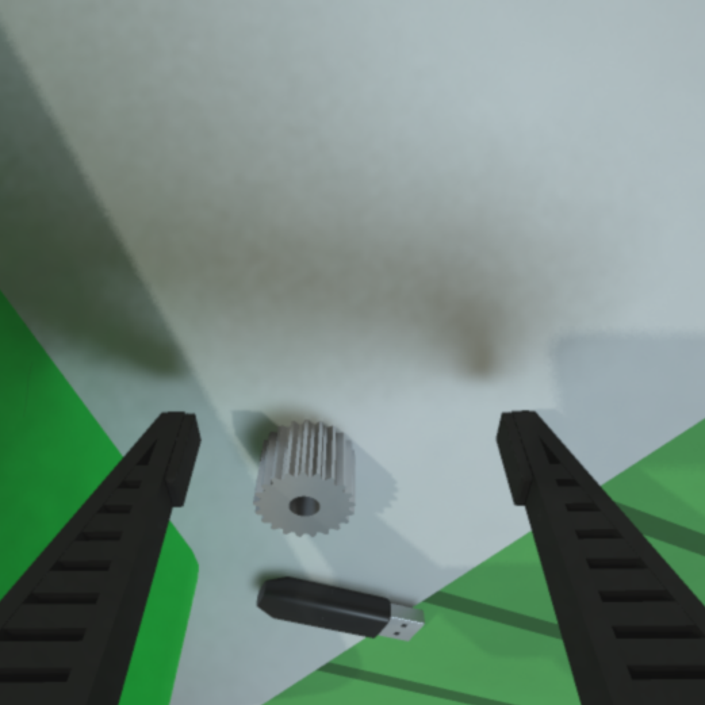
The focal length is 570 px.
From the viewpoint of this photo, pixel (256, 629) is 19.1 cm away.
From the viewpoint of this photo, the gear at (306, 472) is 12.1 cm away.
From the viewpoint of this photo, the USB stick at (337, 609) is 16.9 cm away.
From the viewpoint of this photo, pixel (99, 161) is 9.6 cm away.
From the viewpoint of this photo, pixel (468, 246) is 10.6 cm away.
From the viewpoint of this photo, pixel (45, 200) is 10.0 cm away.
